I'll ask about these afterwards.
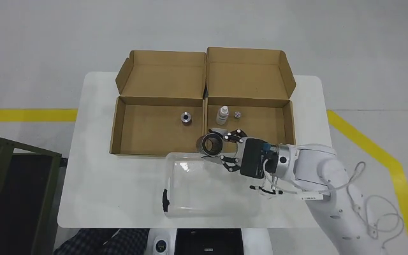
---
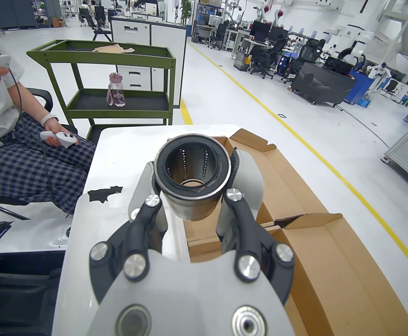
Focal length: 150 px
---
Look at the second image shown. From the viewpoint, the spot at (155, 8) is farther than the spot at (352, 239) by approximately 4.0 m.
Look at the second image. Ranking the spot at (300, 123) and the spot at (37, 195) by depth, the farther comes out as the spot at (300, 123).
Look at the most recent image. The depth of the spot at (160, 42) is 1.6 m.
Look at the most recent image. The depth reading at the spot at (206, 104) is 2.3 m.
